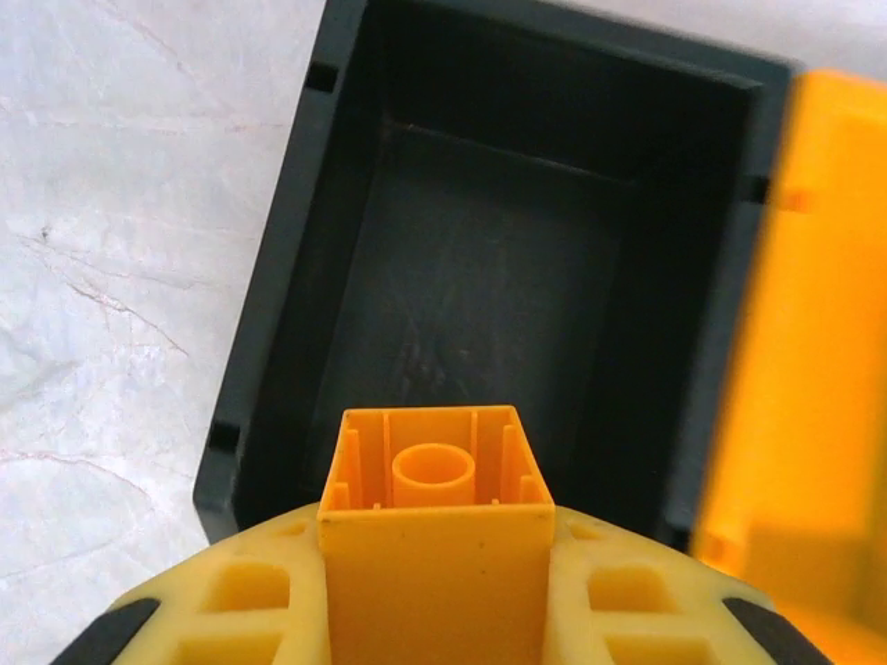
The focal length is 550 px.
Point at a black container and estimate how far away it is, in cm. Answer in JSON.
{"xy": [516, 211], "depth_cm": 20.9}
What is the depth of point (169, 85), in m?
0.21
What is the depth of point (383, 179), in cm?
20.8
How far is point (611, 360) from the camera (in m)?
0.19
